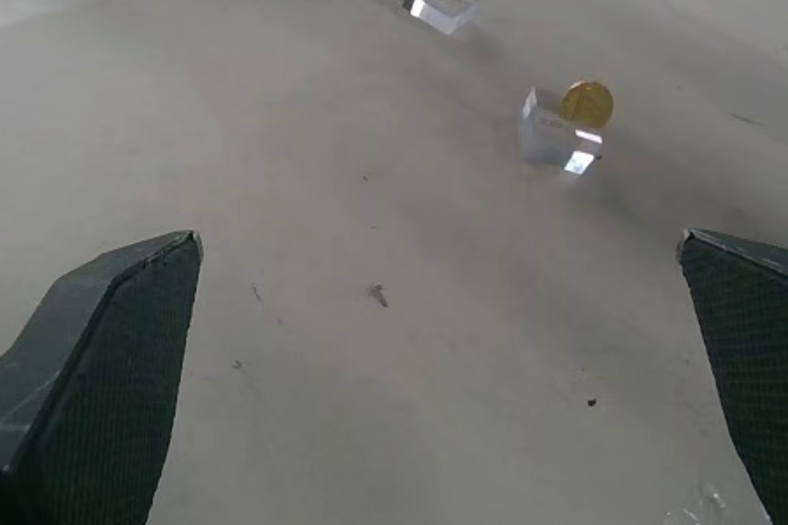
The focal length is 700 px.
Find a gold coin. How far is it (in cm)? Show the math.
Position in the image: (585, 106)
Endpoints: (565, 95), (612, 111)
Span in the image = √((612 - 565)² + (111 - 95)²) = 50 px
Real span ≈ 2.0 cm
Distance = focal length · real span / span in the image = 700 · 2.0 / 50 = 28.0 cm
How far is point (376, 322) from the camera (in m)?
0.201
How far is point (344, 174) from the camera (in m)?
0.243
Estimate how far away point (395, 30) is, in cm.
32.6
